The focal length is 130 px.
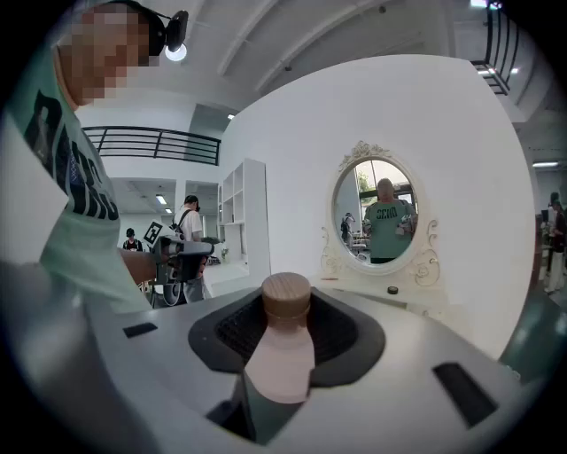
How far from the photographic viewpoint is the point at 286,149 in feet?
3.732

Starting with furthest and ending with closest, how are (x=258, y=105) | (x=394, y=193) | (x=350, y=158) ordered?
1. (x=258, y=105)
2. (x=350, y=158)
3. (x=394, y=193)

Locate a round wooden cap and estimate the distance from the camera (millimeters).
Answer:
(286, 295), 84 millimeters

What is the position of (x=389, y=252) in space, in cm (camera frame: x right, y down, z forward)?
(53.8, 14.3, 58.3)

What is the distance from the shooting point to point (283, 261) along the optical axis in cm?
122.2

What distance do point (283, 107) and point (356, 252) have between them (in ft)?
5.092

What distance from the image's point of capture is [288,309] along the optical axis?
84 millimetres

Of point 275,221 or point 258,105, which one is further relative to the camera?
point 258,105

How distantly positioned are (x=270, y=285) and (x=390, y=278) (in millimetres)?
743

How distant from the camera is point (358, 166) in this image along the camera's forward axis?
68.6cm

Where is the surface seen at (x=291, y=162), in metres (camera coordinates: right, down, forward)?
(0.057, -0.532, 1.087)

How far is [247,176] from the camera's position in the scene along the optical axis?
1286 mm

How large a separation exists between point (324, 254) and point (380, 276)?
358 millimetres

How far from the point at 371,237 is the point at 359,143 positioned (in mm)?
521

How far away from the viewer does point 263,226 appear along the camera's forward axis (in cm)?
136.1

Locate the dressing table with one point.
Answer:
(416,298)

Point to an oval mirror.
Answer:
[378, 210]

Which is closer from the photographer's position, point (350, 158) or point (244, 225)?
point (350, 158)

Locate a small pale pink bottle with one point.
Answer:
(282, 355)

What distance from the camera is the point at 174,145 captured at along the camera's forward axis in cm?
254.8

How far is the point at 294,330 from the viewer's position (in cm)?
9.4
